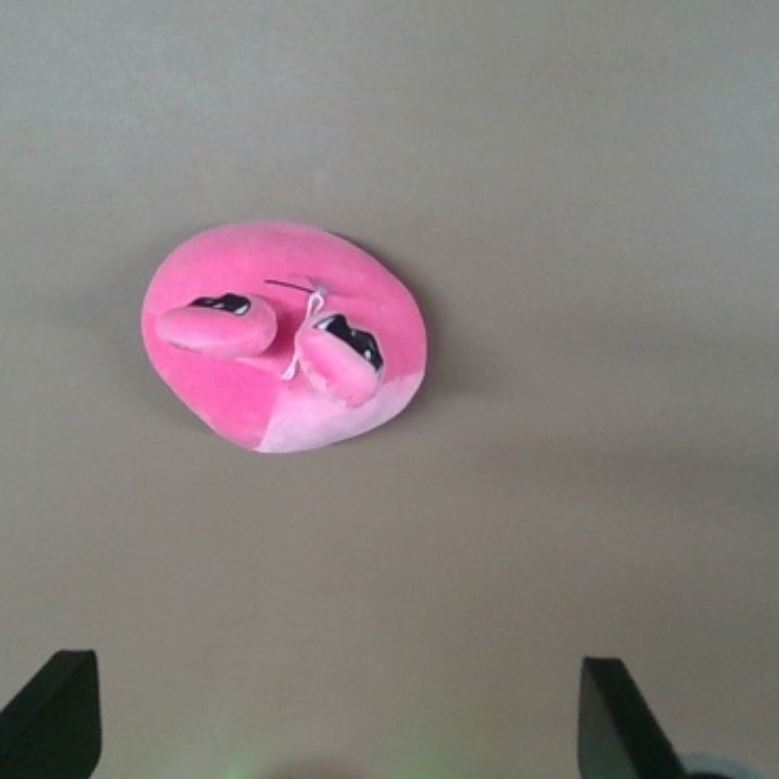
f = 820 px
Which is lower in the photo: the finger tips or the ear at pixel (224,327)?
The finger tips.
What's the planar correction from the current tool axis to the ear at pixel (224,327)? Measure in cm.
Left by 7.7 centimetres, up by 7.7 centimetres.
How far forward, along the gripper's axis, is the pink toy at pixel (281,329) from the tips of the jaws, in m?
Approximately 0.296 metres.
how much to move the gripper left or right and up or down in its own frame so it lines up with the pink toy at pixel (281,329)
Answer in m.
Left by 0.051 metres, up by 0.076 metres.
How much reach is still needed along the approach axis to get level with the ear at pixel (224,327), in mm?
Approximately 265 millimetres.
